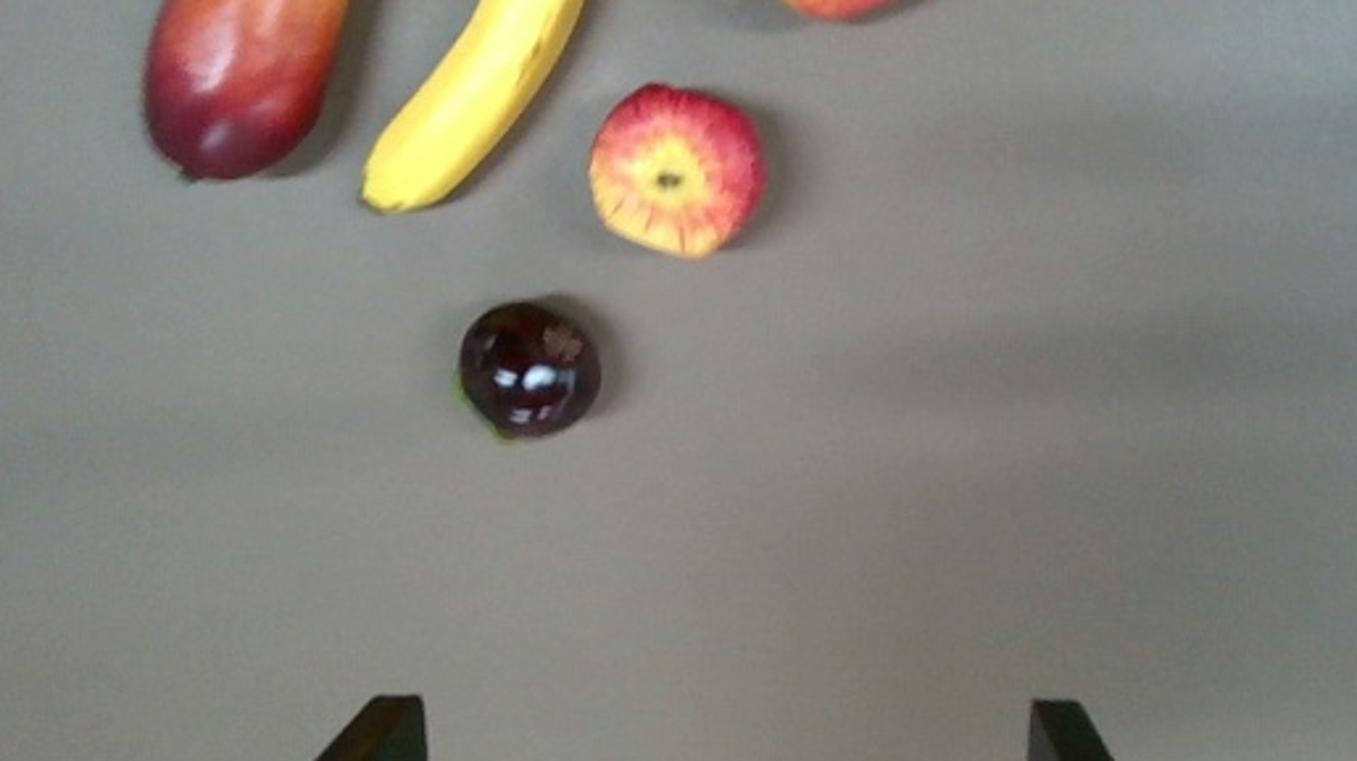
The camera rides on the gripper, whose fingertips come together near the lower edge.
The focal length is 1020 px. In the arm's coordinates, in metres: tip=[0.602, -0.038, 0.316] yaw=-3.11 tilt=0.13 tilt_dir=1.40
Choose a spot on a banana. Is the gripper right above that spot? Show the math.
Banana: at (451, 125)
Where the gripper would land: (786, 354)
Gap right in the picture ≈ -0.134 m
Gap up in the picture ≈ 0.106 m
Picture right, in the arm's axes = (cos(yaw), sin(yaw)) = (cos(-3.11), sin(-3.11)) = (-1.000, -0.032)
Picture up, in the arm's axes = (-sin(yaw), cos(yaw)) = (0.032, -1.000)
Move = gap right × picture right + gap up × picture up = -0.134 × (-1.000, -0.032) + 0.106 × (0.032, -1.000) = (0.137, -0.102) m
Target = tip + move = (0.602, -0.038) + (0.137, -0.102) = (0.739, -0.140) m
Distance to move = √(0.137² + (-0.102)²) = 0.171 m
Lined up (within 0.02 m)? 0.171 ≥ 0.02, so no
